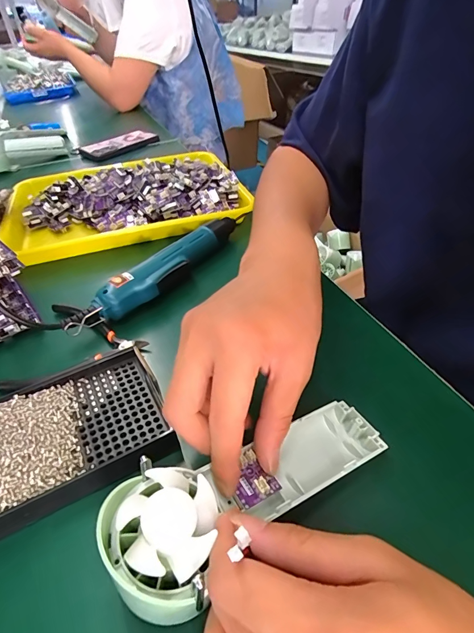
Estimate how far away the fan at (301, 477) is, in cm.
20.3
